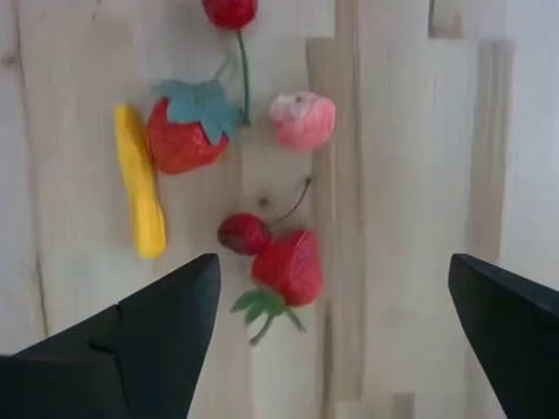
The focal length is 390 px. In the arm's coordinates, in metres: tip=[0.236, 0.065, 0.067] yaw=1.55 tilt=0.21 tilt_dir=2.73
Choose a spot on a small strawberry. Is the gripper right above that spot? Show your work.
Small strawberry: pixel (286, 269)
Spot straight below the gripper: (318, 216)
Error right in the picture ≈ -0.017 m
Error up in the picture ≈ -0.018 m
Picture right, in the arm's axes = (cos(yaw), sin(yaw)) = (cos(1.55), sin(1.55)) = (0.021, 1.000)
Picture up, in the arm's axes = (-sin(yaw), cos(yaw)) = (-1.000, 0.021)
Move = error right × picture right + error up × picture up = -0.017 × (0.021, 1.000) + (-0.018) × (-1.000, 0.021) = (0.018, -0.017) m
New position = tip + move = (0.236, 0.065) + (0.018, -0.017) = (0.254, 0.048) m
Distance to move = √(0.018² + (-0.017)²) = 0.025 m
Lined up (within 0.02 m)? 0.025 ≥ 0.02, so no
